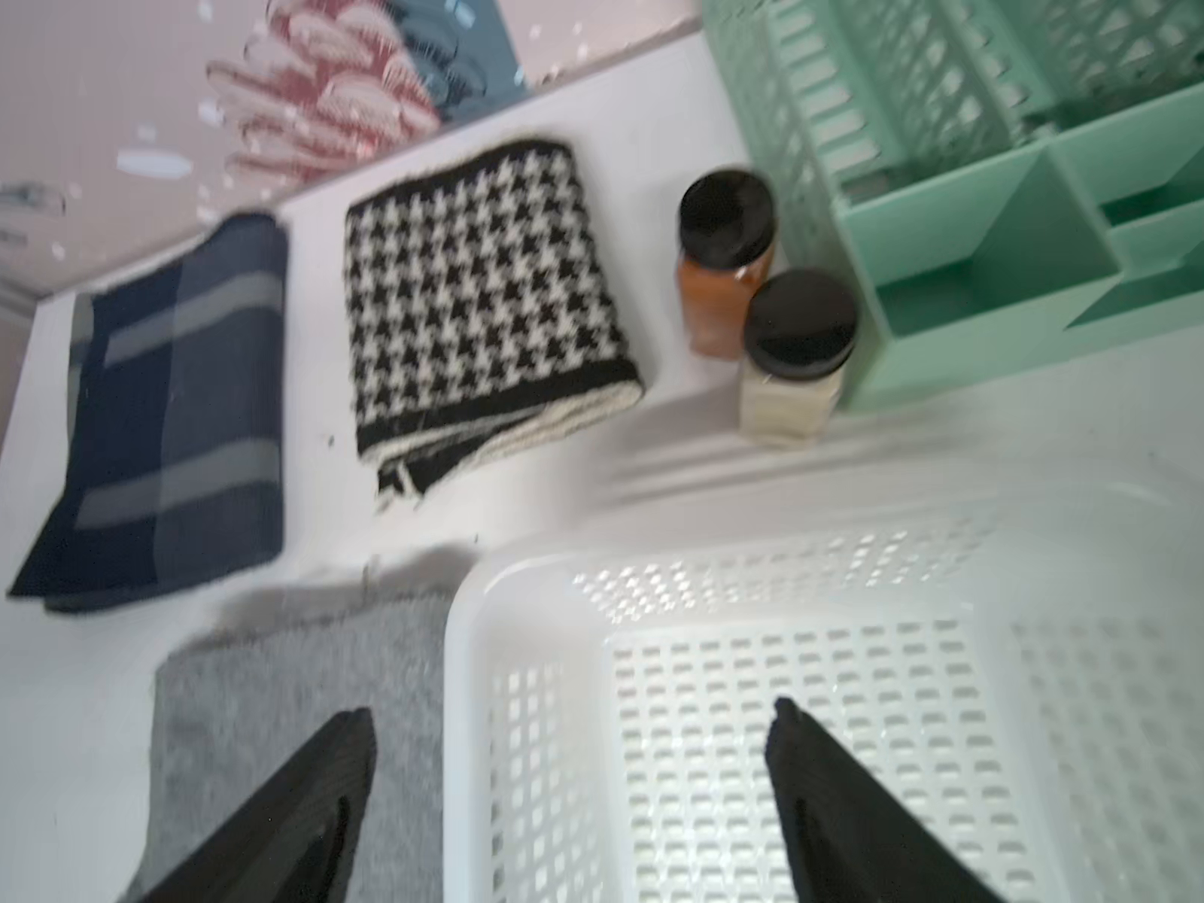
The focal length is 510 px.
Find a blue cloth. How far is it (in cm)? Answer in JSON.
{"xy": [169, 506], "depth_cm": 39.6}
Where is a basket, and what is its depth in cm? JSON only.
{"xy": [1023, 634], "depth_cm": 22.7}
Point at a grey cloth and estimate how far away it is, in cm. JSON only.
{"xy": [250, 694], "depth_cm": 30.0}
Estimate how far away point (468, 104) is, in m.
0.475
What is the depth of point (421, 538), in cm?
34.7
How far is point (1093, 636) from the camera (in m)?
0.195
